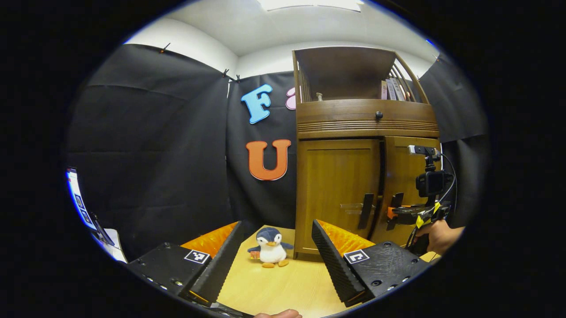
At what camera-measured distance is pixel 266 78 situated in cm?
100.6

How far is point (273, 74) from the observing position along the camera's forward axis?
100.8 centimetres

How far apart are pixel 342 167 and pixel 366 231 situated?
289 millimetres

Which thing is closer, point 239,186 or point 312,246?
point 312,246

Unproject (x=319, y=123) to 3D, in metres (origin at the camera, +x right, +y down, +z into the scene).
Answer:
(0.120, -0.137, 0.431)

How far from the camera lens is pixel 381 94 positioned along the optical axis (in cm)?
53.4

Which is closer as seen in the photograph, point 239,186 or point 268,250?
point 268,250

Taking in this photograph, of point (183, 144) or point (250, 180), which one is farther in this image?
point (250, 180)

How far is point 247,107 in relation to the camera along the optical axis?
3.267 feet

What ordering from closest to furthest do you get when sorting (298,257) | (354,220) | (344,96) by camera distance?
1. (354,220)
2. (298,257)
3. (344,96)

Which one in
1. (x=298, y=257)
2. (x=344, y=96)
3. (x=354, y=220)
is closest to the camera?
(x=354, y=220)

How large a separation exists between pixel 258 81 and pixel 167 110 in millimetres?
774

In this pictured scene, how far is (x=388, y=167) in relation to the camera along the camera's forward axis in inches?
13.78

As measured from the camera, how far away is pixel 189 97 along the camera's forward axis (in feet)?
2.135

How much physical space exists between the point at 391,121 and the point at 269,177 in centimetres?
78.6

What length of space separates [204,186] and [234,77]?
1.147 meters

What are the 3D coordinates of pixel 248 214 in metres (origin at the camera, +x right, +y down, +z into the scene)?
(-0.250, 0.471, 0.980)

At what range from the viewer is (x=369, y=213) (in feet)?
1.234

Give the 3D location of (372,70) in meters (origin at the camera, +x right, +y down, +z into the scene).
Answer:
(0.539, -0.606, 0.547)

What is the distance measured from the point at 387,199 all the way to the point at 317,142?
0.320 meters

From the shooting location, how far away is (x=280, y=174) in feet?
3.027

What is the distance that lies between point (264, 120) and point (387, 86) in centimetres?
84.0

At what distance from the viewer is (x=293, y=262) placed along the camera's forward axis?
18.82 inches
